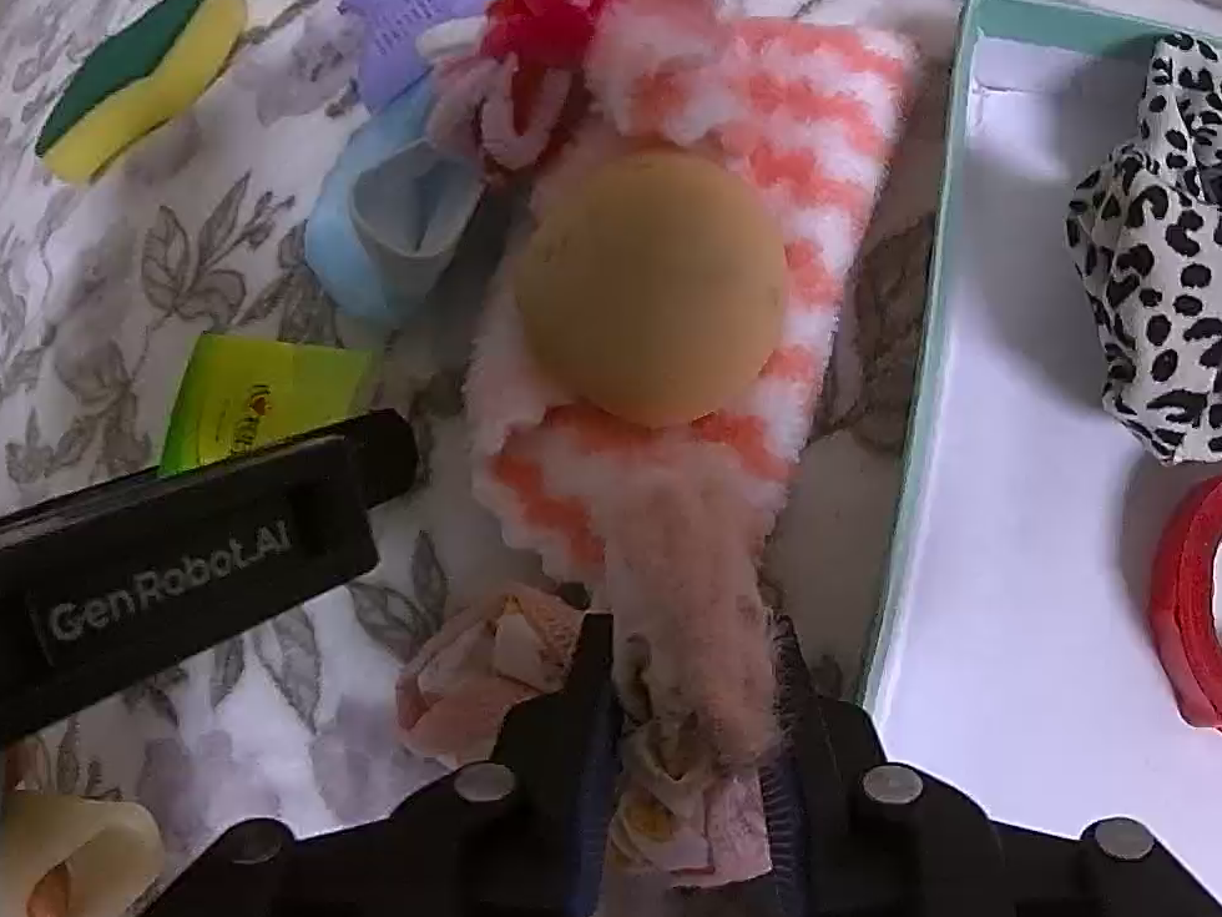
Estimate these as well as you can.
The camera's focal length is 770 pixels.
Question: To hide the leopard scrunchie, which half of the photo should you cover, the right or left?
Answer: Right.

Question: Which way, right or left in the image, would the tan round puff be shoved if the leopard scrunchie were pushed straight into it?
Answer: Left.

